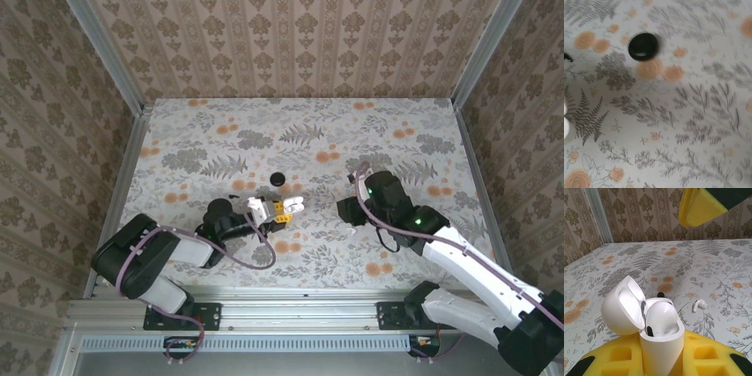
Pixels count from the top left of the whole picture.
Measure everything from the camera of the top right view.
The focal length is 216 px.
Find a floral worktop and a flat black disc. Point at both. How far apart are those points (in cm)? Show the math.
Floral worktop: at (682, 125), depth ≈ 28.7 cm
Flat black disc: at (643, 46), depth ≈ 32.4 cm
Difference in the image plane ≈ 13.2 cm
Depth difference = 32.4 − 28.7 = 3.7 cm
Total distance = √(difference in the image plane² + depth difference²) = √(13.2² + 3.7²) = 13.7 cm
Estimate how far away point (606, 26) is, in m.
0.385
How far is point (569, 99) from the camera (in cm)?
34.1
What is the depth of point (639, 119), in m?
0.303
